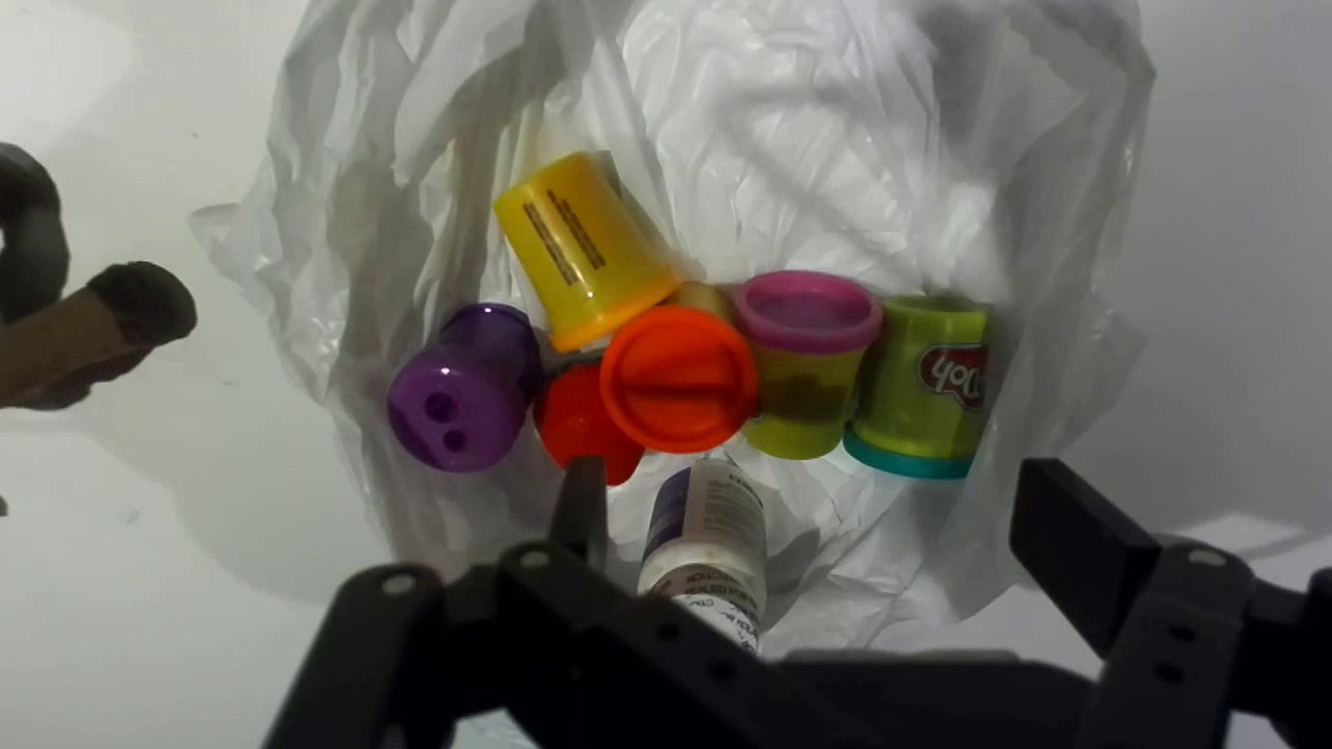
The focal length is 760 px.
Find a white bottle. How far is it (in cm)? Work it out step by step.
Position in the image: (719, 530)
Edge pixels: (647, 539), (766, 560)
Size in pixels = √((766 - 647)² + (560 - 539)²) = 121 px
Physical size ≈ 4.4 cm
Distance from the camera = focal length × physical size / size in pixels = 760 × 4.4 / 121 = 27.6 cm
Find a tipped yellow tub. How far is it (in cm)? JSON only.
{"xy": [578, 240], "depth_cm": 24.6}
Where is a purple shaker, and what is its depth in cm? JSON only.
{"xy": [459, 411], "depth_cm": 25.6}
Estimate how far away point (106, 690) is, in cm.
41.5
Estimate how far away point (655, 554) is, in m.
0.270
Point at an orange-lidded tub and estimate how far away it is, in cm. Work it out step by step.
Position in the image: (680, 379)
Edge pixels: (599, 385), (756, 372)
Size in pixels = √((756 - 599)² + (385 - 372)²) = 158 px
Physical size ≈ 5.1 cm
Distance from the camera = focal length × physical size / size in pixels = 760 × 5.1 / 158 = 24.5 cm
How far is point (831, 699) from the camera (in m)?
0.086
